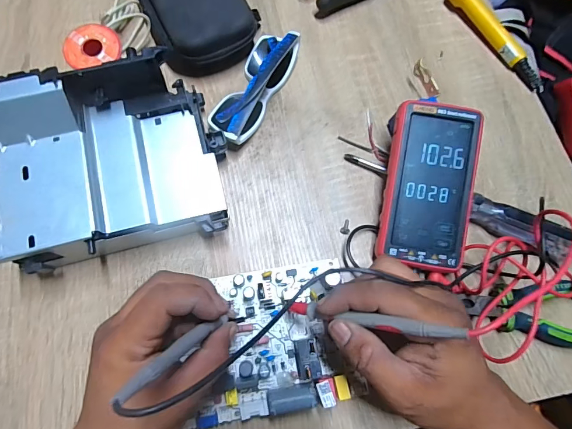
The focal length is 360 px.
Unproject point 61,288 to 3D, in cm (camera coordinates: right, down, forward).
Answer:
(-20.4, 6.7, 31.6)

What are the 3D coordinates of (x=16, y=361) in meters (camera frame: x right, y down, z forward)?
(-0.230, 0.125, 0.296)

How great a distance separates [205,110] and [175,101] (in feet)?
0.198

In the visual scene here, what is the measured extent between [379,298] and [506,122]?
0.920 feet

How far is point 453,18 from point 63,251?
49.9 cm

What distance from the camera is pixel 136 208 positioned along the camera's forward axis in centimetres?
30.2

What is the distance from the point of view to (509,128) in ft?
1.308

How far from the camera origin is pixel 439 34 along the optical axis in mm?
431

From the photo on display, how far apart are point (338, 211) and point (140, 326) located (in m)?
0.212

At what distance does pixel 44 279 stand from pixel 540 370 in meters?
0.446

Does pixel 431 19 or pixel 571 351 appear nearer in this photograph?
pixel 571 351

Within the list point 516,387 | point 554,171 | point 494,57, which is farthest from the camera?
point 494,57

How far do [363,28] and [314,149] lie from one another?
171mm

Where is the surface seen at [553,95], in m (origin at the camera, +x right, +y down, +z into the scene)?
(0.554, -0.248, 0.782)

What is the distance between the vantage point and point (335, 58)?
1.353ft

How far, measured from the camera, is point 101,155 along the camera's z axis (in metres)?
0.312

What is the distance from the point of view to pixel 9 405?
28.7cm

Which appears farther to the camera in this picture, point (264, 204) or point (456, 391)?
point (264, 204)

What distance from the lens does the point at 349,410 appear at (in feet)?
1.009

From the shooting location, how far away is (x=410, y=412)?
0.235m

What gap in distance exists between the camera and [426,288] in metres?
0.266

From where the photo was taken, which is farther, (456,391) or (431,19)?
(431,19)

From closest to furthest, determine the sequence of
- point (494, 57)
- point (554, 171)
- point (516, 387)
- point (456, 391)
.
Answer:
point (456, 391) < point (516, 387) < point (554, 171) < point (494, 57)
